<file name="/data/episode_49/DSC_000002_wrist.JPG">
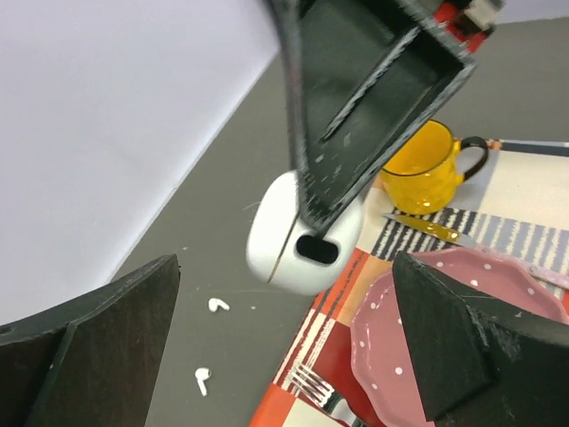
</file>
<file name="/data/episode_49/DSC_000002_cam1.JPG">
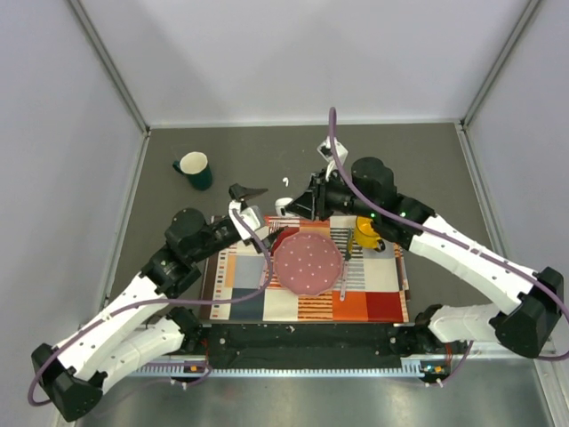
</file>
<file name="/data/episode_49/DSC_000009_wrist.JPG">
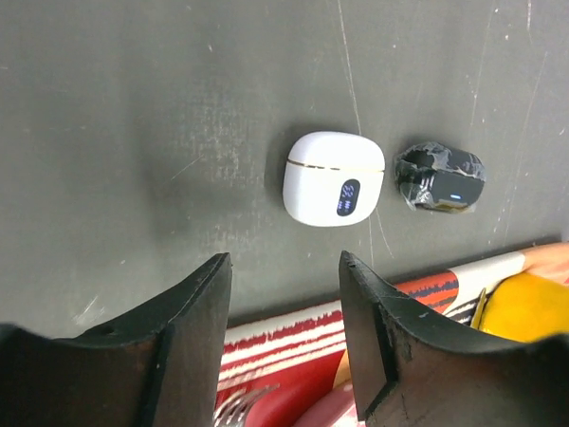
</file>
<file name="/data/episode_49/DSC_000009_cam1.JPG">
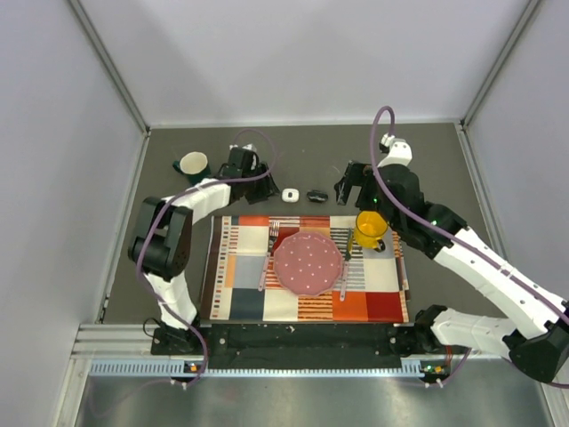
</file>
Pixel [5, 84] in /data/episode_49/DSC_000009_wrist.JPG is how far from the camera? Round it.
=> ~5 inches
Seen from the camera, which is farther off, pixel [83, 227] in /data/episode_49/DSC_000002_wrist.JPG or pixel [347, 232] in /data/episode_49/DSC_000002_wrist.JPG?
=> pixel [83, 227] in /data/episode_49/DSC_000002_wrist.JPG
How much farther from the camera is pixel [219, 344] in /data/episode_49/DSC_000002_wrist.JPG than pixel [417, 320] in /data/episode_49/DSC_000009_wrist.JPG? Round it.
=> 16 inches
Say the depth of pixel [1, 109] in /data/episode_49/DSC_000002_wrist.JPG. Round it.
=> ~20 inches
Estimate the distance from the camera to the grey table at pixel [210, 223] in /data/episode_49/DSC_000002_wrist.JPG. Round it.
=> ~25 inches
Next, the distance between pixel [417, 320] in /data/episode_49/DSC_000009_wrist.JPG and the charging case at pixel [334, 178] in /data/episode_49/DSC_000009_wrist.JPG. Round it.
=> ~4 inches
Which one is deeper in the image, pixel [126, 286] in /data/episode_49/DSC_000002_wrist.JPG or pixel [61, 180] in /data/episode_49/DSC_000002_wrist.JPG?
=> pixel [61, 180] in /data/episode_49/DSC_000002_wrist.JPG
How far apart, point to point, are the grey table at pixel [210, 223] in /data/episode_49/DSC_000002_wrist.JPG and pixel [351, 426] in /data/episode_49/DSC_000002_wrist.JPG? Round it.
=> ~15 inches
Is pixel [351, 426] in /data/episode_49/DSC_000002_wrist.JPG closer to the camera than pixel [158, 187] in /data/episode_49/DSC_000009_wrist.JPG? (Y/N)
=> N
